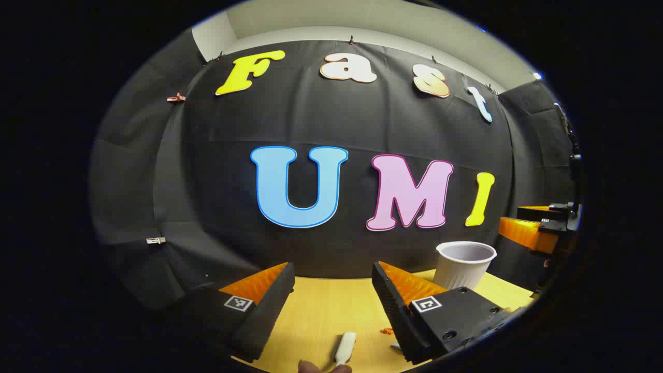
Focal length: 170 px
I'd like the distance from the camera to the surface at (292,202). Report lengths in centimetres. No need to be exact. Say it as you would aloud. Fifty-five centimetres
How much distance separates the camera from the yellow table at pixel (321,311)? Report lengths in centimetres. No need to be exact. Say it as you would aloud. Forty-three centimetres
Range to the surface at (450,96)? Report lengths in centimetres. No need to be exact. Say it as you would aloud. Fifty-four centimetres
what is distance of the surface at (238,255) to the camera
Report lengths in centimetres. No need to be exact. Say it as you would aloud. Fifty-seven centimetres
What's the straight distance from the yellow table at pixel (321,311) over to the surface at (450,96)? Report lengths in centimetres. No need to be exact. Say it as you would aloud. One hundred twenty-one centimetres
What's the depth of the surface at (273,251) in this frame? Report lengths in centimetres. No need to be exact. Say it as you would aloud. Fifty-eight centimetres
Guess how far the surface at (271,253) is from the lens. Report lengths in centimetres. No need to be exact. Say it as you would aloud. Fifty-eight centimetres
